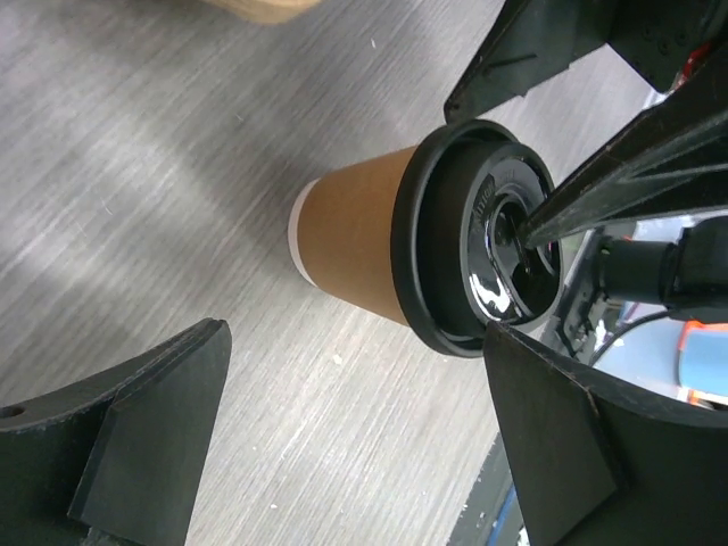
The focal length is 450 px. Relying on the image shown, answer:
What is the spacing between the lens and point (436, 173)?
0.488ft

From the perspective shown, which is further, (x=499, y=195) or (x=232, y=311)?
(x=232, y=311)

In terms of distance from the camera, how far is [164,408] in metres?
0.10

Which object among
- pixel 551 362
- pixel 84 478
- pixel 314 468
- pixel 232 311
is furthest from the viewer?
pixel 314 468

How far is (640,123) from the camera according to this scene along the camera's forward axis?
0.13 m

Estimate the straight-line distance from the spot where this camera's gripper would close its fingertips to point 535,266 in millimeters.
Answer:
77

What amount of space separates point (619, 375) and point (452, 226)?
522 millimetres

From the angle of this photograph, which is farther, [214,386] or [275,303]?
[275,303]

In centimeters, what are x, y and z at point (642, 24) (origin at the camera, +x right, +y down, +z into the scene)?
(10.8, -9.8, 17.2)

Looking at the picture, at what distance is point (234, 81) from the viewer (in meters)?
0.19

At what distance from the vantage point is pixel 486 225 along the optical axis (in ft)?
0.49

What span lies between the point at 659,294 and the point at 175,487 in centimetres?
44.0

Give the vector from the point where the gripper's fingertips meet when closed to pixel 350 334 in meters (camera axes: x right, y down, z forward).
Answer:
(-0.005, 0.015, 0.102)

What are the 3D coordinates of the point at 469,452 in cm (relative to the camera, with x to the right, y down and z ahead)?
(8.0, 13.6, 34.3)

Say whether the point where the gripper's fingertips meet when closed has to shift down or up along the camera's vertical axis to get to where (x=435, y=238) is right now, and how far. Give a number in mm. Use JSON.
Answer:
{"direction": "up", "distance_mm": 30}

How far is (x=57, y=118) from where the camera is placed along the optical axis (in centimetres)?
15.2

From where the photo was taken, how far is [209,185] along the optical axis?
0.19 m

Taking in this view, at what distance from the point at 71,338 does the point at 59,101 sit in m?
0.08

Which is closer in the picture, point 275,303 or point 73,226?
point 73,226

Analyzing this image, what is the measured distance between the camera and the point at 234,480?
0.21 metres

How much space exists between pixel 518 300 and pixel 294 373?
0.394 ft

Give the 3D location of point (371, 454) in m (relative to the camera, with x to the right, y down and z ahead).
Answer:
(0.004, 0.109, 0.270)

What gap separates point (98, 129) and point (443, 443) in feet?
0.92

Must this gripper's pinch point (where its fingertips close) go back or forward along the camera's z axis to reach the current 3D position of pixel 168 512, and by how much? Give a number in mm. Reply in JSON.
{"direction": "back", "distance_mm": 47}

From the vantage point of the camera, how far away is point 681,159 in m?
0.14

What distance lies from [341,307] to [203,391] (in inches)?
4.96

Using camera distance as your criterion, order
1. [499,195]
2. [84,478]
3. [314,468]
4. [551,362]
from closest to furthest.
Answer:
[84,478] < [551,362] < [499,195] < [314,468]
